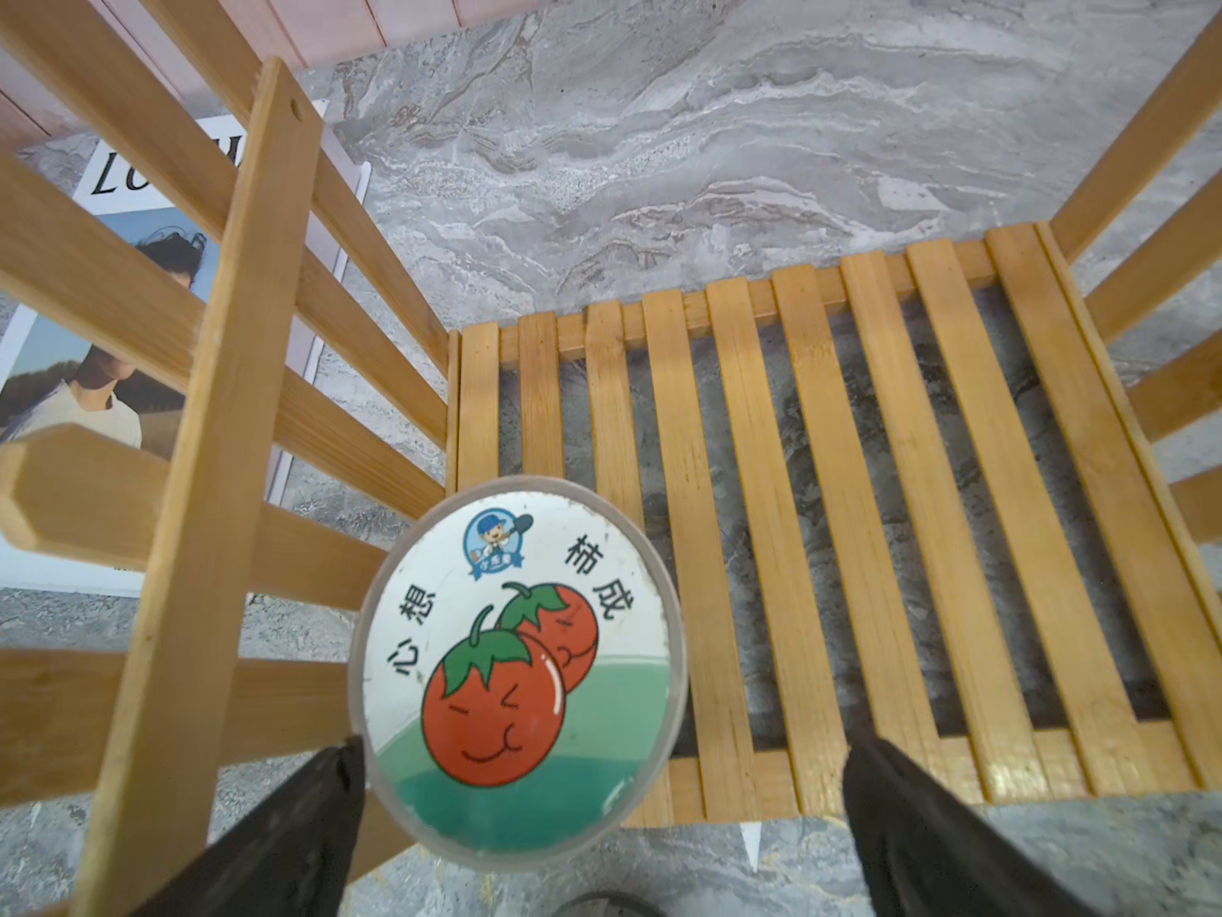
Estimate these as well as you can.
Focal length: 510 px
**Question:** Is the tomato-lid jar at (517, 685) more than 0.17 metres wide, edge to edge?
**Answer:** nope

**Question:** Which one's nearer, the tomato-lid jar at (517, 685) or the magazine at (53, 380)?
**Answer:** tomato-lid jar

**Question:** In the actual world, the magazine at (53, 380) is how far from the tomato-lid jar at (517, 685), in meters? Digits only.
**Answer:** 0.319

